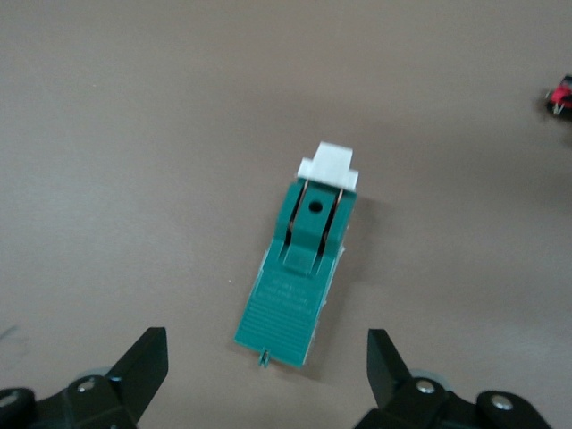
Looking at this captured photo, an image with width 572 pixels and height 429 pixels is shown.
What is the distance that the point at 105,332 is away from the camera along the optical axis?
0.237m

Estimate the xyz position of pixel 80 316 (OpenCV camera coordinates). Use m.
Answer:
(-0.146, 0.069, 0.242)

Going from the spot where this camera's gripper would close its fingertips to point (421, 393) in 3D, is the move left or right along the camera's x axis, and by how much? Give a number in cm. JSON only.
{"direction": "right", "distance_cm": 4.9}

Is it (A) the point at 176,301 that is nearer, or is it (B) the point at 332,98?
(A) the point at 176,301

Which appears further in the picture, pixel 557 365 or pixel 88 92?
pixel 88 92

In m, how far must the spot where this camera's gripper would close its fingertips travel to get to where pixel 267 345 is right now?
0.041

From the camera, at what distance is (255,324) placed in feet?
0.680

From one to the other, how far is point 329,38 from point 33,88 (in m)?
0.279

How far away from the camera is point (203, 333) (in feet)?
0.769

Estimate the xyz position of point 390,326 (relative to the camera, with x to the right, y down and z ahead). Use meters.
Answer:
(0.068, 0.072, 0.231)

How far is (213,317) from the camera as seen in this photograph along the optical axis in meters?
0.238

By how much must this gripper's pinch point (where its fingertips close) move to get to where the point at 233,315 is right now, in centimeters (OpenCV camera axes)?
(-2.8, 0.4, 7.4)

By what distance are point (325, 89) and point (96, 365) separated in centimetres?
27.5

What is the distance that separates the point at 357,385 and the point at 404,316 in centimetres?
5.5

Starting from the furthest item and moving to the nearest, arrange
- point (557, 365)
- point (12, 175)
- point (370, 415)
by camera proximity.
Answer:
point (12, 175), point (557, 365), point (370, 415)

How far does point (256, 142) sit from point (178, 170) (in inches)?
2.64

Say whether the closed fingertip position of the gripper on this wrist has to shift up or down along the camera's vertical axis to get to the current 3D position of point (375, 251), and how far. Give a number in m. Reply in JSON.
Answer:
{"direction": "up", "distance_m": 0.038}

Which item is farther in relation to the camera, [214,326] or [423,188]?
[423,188]

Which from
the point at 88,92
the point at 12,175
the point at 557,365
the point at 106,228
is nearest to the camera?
the point at 557,365

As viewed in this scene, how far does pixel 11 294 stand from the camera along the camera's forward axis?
25.0 cm

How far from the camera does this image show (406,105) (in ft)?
0.963

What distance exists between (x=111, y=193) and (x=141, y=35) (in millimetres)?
170

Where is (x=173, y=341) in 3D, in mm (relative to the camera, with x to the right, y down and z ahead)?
(-78, 84, 233)

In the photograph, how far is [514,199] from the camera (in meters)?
0.259

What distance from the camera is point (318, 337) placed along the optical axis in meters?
0.230

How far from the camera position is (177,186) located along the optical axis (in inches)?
10.84

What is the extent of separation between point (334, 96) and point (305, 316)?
191 mm
